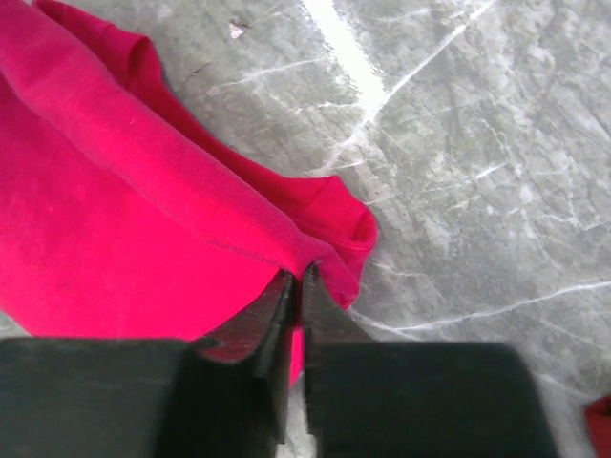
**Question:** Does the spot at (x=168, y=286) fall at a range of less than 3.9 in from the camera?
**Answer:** No.

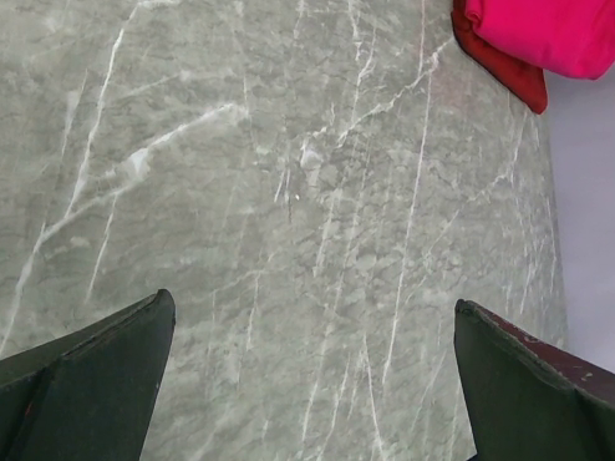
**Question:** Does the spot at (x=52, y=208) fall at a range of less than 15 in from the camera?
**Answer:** Yes.

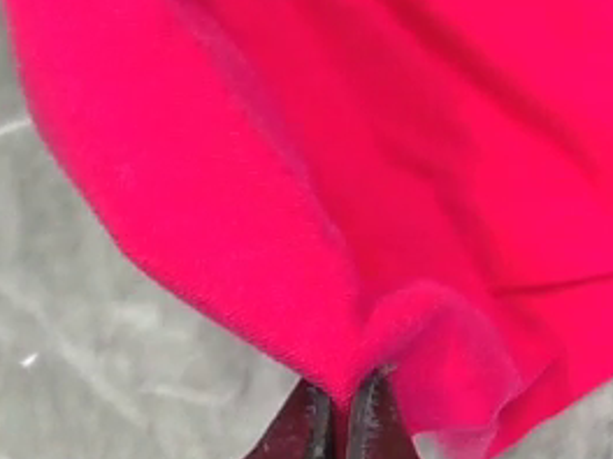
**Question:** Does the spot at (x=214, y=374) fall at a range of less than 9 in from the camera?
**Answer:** No.

